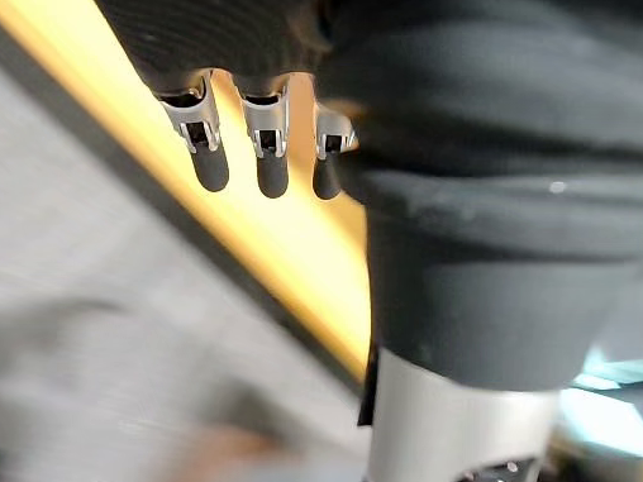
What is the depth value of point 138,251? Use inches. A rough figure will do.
23
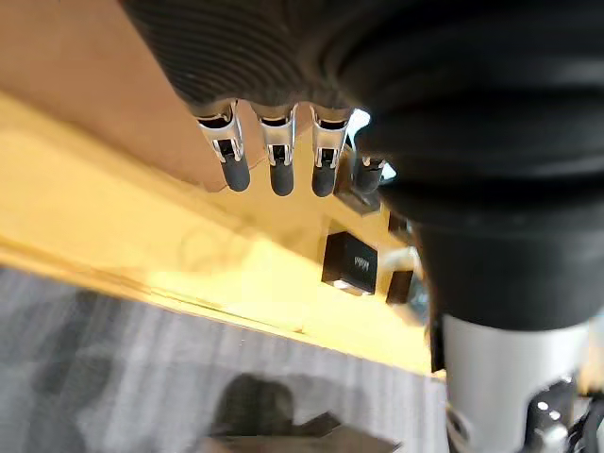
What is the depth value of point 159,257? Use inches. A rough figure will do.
12
